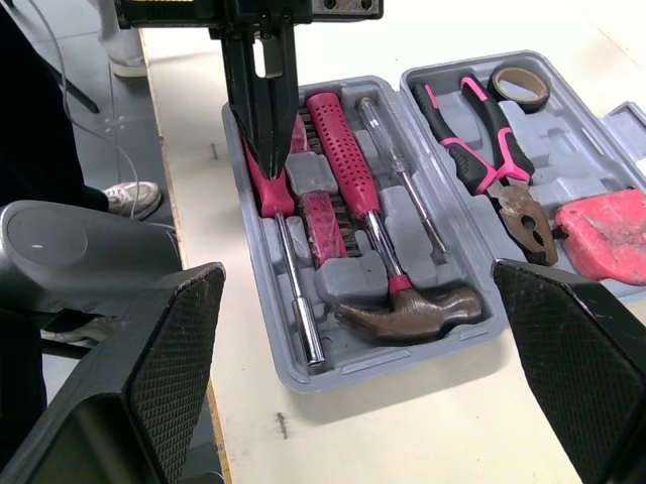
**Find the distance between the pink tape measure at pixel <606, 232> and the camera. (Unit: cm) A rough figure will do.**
It's 22 cm away.

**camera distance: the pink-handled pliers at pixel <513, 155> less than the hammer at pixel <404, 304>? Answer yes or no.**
no

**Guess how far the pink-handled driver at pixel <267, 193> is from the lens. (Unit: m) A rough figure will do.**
Depth: 0.23 m.

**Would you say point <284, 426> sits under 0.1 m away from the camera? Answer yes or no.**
no

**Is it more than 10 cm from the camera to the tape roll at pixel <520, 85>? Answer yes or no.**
yes

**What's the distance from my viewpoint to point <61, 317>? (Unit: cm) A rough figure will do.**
It's 32 cm away.

